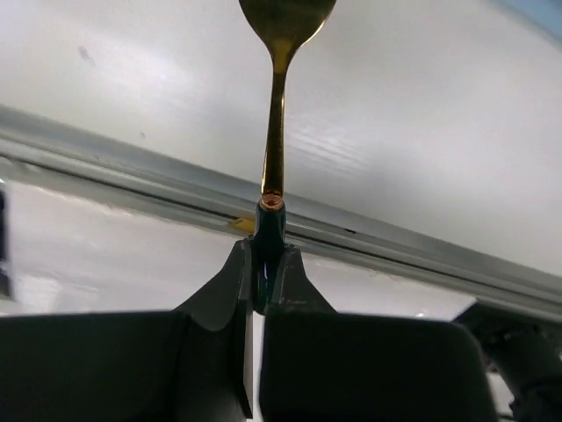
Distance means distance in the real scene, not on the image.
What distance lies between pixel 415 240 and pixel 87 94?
0.858 ft

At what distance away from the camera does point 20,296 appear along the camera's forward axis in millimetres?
279

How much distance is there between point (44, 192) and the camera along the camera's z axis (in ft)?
0.718

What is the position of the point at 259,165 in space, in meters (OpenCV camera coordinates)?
(-0.014, -0.032, 0.231)

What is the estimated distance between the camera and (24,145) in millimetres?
203

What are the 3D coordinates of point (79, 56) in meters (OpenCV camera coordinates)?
(-0.105, -0.082, 0.177)

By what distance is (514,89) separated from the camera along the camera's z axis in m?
0.215

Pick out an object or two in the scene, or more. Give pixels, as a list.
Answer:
- utensil (275, 132)

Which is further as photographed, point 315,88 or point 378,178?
point 378,178

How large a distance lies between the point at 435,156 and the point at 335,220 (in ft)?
0.277

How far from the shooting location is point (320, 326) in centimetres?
3.3

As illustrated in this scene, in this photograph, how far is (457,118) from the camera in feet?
0.735

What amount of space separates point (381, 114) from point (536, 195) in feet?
0.534

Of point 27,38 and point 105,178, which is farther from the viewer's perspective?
point 105,178

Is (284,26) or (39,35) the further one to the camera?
(39,35)

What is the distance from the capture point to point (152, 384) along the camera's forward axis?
3.5cm

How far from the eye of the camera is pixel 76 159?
213mm

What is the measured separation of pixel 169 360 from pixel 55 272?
276 mm
